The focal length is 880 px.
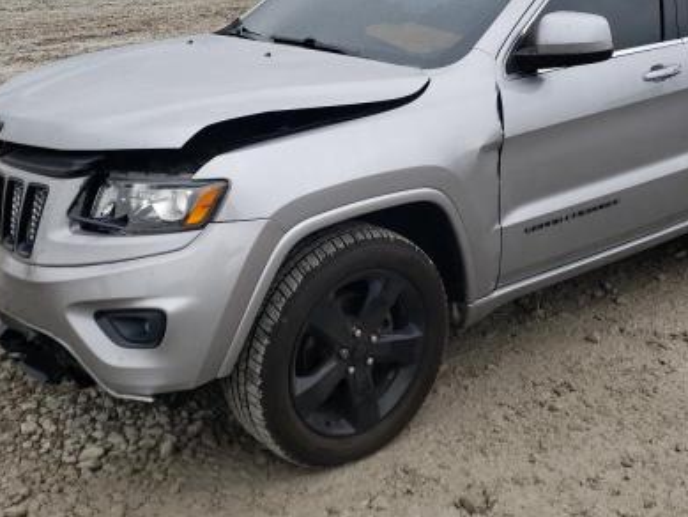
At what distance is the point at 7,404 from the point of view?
11.2 ft

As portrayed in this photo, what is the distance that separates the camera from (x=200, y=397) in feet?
11.2

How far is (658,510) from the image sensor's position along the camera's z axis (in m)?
2.74

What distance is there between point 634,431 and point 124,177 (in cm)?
196

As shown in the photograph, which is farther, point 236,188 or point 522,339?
point 522,339

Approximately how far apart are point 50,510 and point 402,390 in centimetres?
116

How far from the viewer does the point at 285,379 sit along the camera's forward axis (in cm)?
268

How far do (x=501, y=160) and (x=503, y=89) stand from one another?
0.25 meters

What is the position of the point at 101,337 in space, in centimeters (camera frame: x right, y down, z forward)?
(-68, 22, 255)

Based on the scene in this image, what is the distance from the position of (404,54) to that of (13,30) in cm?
1346

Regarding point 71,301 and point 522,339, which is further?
point 522,339

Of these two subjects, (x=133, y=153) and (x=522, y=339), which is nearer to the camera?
(x=133, y=153)

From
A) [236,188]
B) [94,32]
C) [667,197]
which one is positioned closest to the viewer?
[236,188]

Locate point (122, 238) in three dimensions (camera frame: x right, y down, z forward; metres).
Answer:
(-0.61, -0.06, 2.49)

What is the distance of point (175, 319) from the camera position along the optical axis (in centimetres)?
247

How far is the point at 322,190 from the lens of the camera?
260 cm

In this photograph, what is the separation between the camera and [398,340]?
292cm

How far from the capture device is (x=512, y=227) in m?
3.10

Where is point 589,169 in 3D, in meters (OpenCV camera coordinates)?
(0.94, -0.34, 3.30)

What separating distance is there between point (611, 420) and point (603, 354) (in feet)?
1.65

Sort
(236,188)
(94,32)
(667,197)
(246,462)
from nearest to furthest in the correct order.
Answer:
1. (236,188)
2. (246,462)
3. (667,197)
4. (94,32)

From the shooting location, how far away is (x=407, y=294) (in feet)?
9.49

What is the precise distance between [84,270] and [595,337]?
2.25 meters
